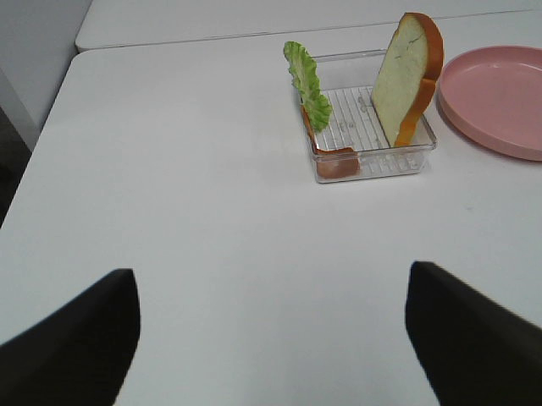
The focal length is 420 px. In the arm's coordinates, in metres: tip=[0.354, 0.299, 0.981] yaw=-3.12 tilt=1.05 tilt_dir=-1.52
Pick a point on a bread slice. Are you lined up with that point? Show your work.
Bread slice: pixel (411, 68)
Spot straight below the gripper: below the picture
Error right in the picture ≈ 0.149 m
Error up in the picture ≈ 0.330 m
Picture right, in the arm's axes = (cos(yaw), sin(yaw)) = (cos(-3.12), sin(-3.12)) = (-1.000, -0.022)
Picture up, in the arm's axes = (-sin(yaw), cos(yaw)) = (0.022, -1.000)
Move = error right × picture right + error up × picture up = 0.149 × (-1.000, -0.022) + 0.330 × (0.022, -1.000) = (-0.142, -0.333) m
Goal = tip + move = (0.354, 0.299) + (-0.142, -0.333) = (0.212, -0.034) m
Length of the move = √((-0.142)² + (-0.333)²) = 0.362 m
Lined up (within 0.02 m)? 0.362 ≥ 0.02, so no
